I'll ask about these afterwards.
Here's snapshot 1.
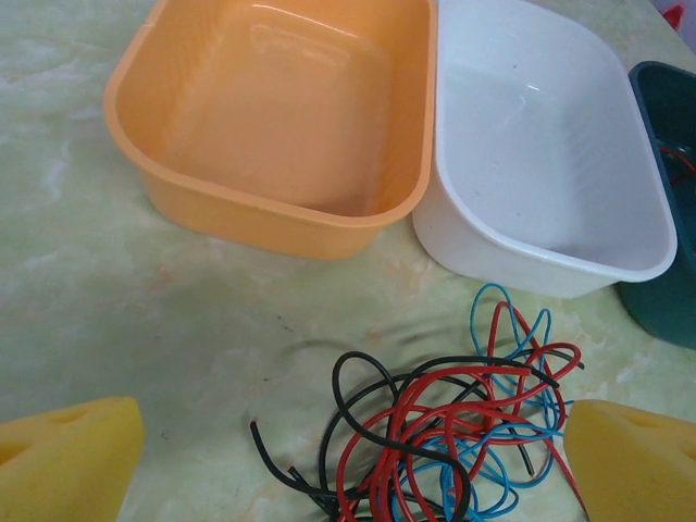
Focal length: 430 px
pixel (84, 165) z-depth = 24.8 cm.
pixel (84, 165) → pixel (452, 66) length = 30.2 cm.
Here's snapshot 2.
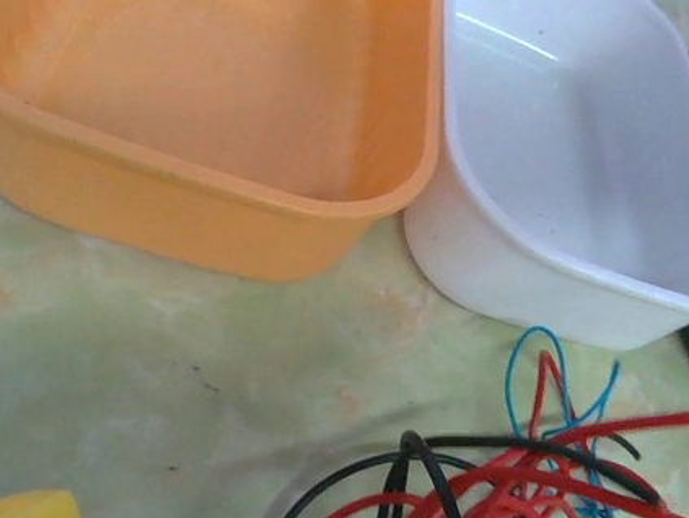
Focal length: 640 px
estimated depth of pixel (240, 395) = 22.2 cm.
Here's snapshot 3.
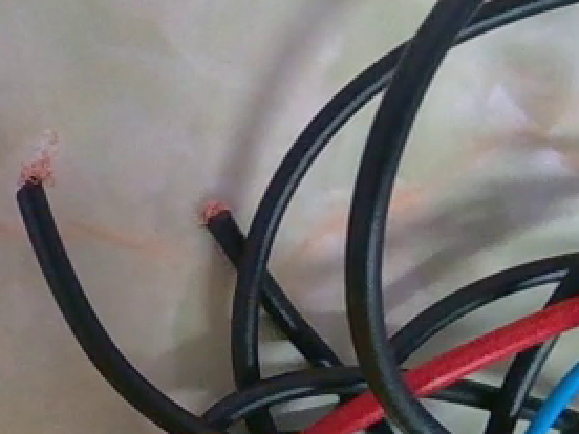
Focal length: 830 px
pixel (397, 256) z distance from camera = 11.4 cm.
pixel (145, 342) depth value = 10.1 cm.
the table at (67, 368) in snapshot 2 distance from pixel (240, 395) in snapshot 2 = 5.5 cm.
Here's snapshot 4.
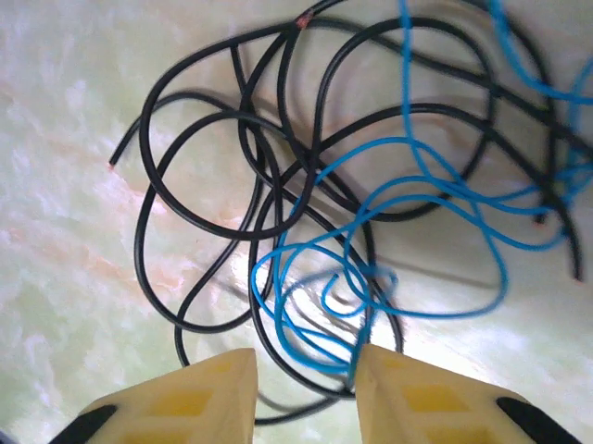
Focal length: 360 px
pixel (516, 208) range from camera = 12.1 cm.
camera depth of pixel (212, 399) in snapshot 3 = 10.5 cm.
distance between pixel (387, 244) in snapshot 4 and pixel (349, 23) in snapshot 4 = 8.1 cm.
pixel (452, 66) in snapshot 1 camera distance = 37.6 cm.
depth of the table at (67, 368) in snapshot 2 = 20.6 cm.
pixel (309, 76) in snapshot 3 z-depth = 10.7 cm.
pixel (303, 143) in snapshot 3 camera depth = 10.4 cm.
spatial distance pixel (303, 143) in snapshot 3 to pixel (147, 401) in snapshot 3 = 3.7 cm.
